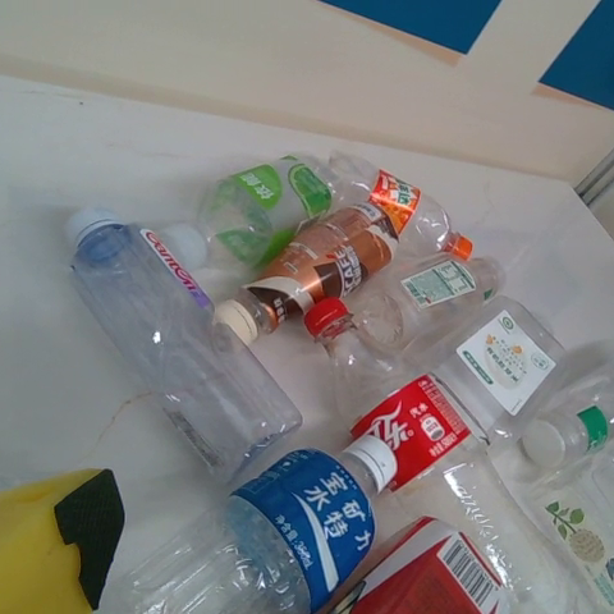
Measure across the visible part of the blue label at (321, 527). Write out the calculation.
Actual size ≈ 6.2 cm
Edges: (276, 463), (351, 571)
Apparent size = √((351 - 276)² + (571 - 463)²) = 131 px
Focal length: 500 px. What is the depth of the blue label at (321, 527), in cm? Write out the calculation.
Depth = focal length · actual size / apparent size = 500 · 6.2 / 131 = 23.7 cm
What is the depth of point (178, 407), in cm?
26.1
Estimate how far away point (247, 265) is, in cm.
36.7
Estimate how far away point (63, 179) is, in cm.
35.3
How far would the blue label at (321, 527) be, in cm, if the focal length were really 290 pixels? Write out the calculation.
Depth = focal length · actual size / apparent size = 290 · 6.2 / 131 = 13.7 cm
